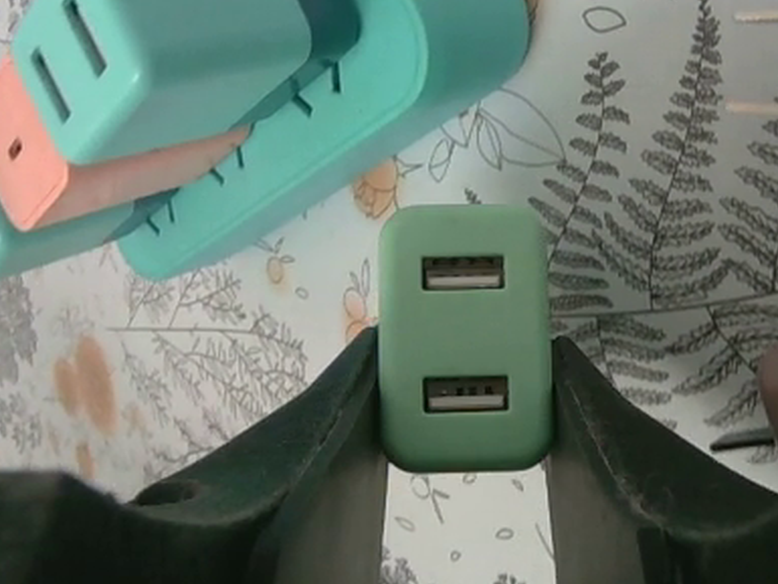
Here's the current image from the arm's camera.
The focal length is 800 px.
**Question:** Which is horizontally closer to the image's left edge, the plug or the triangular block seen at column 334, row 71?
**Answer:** the triangular block

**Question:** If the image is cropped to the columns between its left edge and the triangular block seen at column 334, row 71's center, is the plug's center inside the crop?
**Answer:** no

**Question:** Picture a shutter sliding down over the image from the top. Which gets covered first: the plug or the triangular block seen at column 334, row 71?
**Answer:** the triangular block

